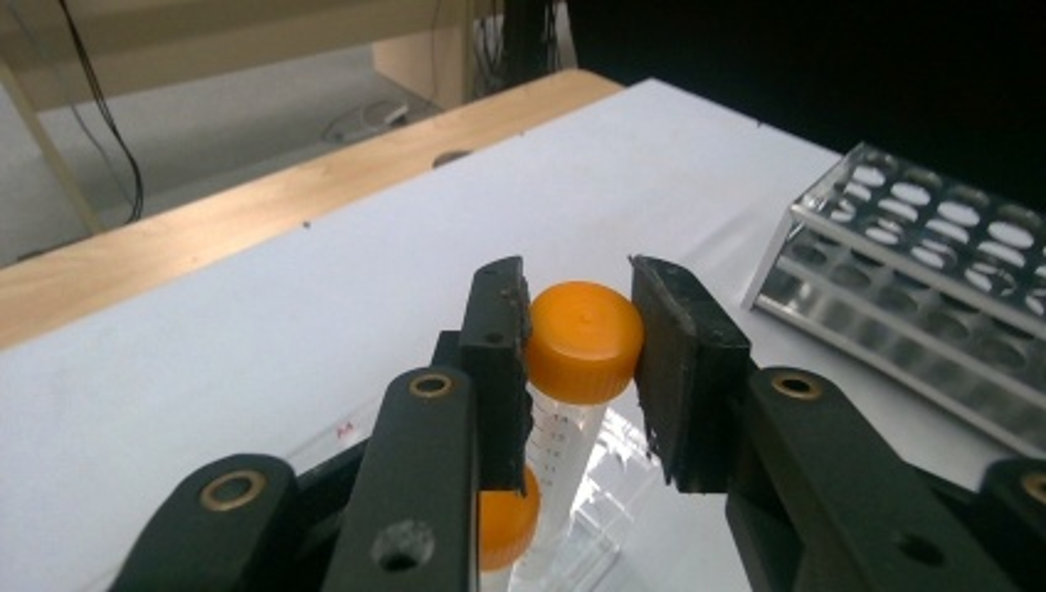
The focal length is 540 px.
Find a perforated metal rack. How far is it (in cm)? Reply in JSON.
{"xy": [901, 270], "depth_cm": 24.7}
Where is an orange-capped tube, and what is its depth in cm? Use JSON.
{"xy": [585, 336], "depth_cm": 9.7}
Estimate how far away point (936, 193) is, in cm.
28.3
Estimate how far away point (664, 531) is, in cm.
21.9
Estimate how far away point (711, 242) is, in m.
0.363
